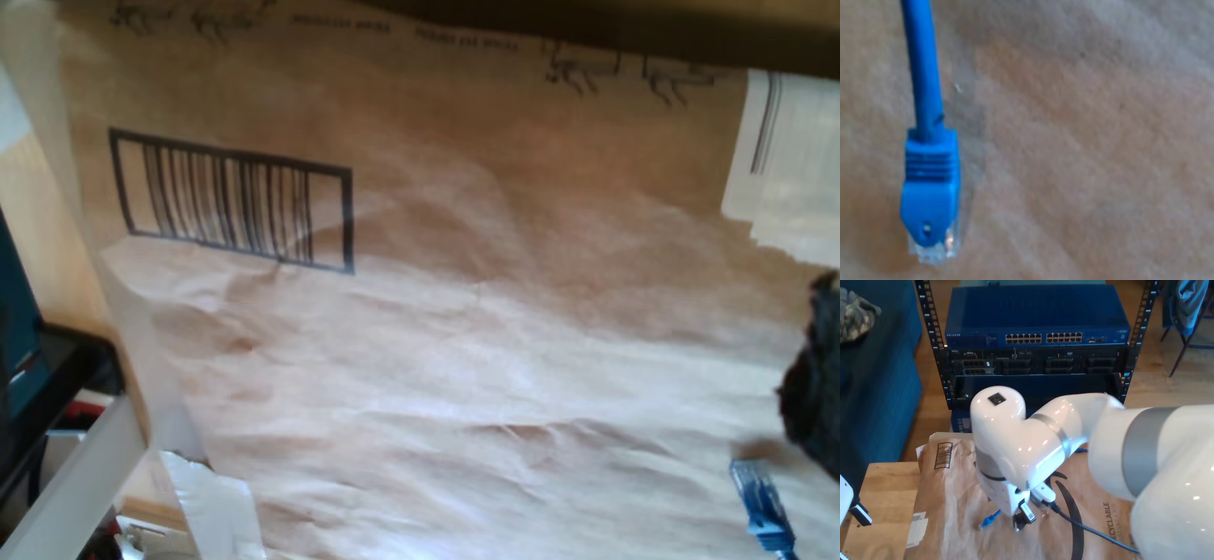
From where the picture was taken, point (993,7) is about 17 centimetres away.
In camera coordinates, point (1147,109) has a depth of 17 centimetres.
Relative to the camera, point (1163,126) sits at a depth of 17 centimetres.
